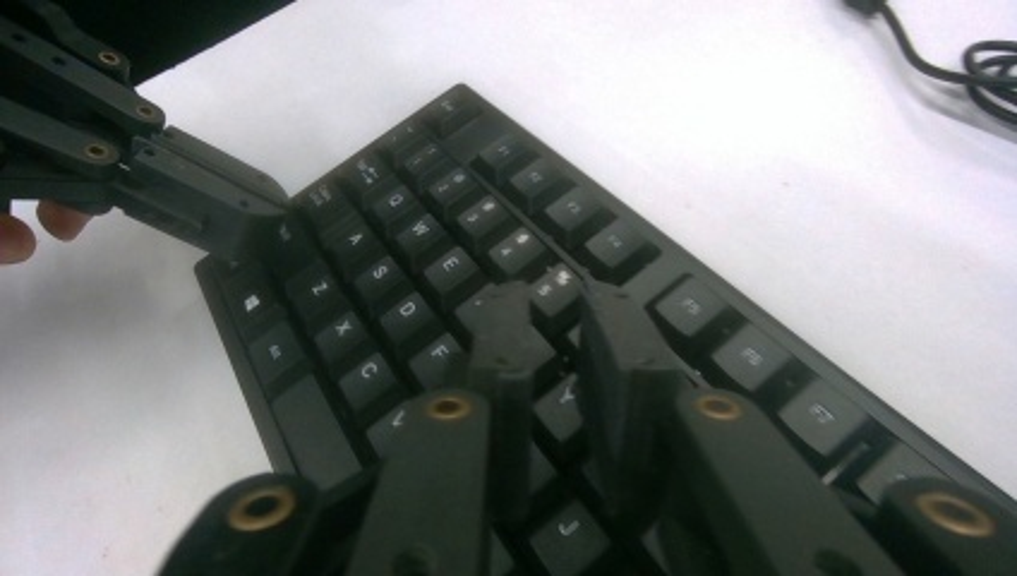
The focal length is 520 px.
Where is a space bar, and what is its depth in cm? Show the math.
Position in the image: (322, 454)
Opposite edges: (289, 446), (336, 422)
Apparent span = sqrt((336 - 289)**2 + (446 - 422)**2) = 53 px
Real span ~ 1.5 cm
Depth = focal length * real span / apparent span = 520 * 1.5 / 53 = 14.7 cm
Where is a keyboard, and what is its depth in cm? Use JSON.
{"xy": [456, 210], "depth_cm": 17.3}
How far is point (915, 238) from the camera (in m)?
0.156
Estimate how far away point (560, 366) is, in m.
0.135
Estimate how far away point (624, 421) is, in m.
0.074
